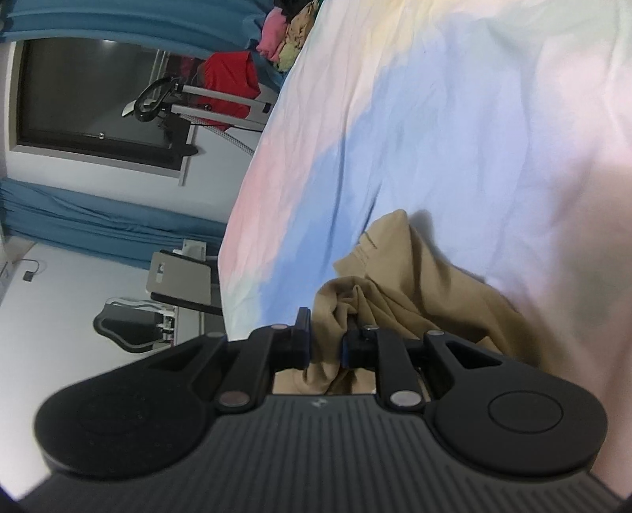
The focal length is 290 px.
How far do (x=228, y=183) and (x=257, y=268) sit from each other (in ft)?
4.70

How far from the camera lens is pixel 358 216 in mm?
237

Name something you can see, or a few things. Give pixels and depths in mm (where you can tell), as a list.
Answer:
- dark window [87, 91]
- red cloth [231, 83]: 1056 mm

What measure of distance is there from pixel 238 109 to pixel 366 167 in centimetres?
114.4

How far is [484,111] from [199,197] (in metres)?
1.86

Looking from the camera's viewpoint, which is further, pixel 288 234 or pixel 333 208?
pixel 288 234

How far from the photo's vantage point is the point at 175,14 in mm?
932

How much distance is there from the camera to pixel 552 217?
0.333 ft

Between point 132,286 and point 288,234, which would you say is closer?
point 288,234

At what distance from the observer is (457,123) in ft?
0.52

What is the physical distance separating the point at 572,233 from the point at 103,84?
2024mm

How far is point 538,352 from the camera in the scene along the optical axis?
96 mm

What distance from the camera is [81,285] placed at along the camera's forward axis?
1474 mm

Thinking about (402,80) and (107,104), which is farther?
(107,104)

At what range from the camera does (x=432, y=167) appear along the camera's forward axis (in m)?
0.17

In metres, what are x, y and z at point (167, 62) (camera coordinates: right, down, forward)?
(-0.866, -1.039, 1.249)

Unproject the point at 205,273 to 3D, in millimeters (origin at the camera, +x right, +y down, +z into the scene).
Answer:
(-617, 146, 1486)

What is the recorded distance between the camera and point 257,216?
510 mm
